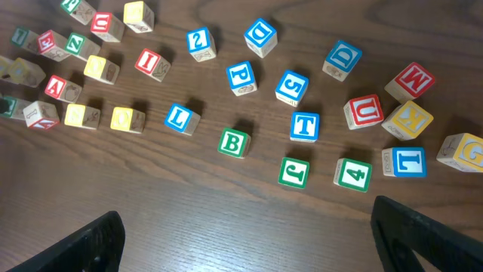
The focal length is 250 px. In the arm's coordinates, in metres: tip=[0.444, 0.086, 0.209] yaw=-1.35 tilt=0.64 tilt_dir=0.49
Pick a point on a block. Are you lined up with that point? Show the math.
Block: at (410, 119)
Where the gripper would land if lowered vertically: (272, 194)
Offset right in the image ~ 0.147 m
Offset up in the image ~ 0.081 m
Image right, in the arm's axes = (cos(yaw), sin(yaw)) = (cos(-1.35), sin(-1.35)) = (0.219, -0.976)
Image up, in the arm's axes = (-sin(yaw), cos(yaw)) = (0.976, 0.219)
Move = offset right * image right + offset up * image up = 0.147 * (0.219, -0.976) + 0.081 * (0.976, 0.219) = (0.111, -0.126) m
Goal = tip + move = (0.444, 0.086) + (0.111, -0.126) = (0.555, -0.040) m
Length of the move = sqrt(0.111**2 + (-0.126)**2) = 0.168 m
Lined up (within 0.02 m)? 0.168 >= 0.02, so no
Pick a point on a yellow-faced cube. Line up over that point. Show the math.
Yellow-faced cube: at (128, 118)
Where the gripper would land if lowered vertically: (272, 194)
Offset right in the image ~ -0.185 m
Offset up in the image ~ 0.095 m
Image right, in the arm's axes = (cos(yaw), sin(yaw)) = (cos(-1.35), sin(-1.35)) = (0.219, -0.976)
Image up, in the arm's axes = (-sin(yaw), cos(yaw)) = (0.976, 0.219)
Move = offset right * image right + offset up * image up = -0.185 * (0.219, -0.976) + 0.095 * (0.976, 0.219) = (0.052, 0.201) m
Goal = tip + move = (0.444, 0.086) + (0.052, 0.201) = (0.496, 0.287) m
Length of the move = sqrt(0.052**2 + 0.201**2) = 0.208 m
Lined up before the move (within 0.02 m)? 0.208 >= 0.02, so no
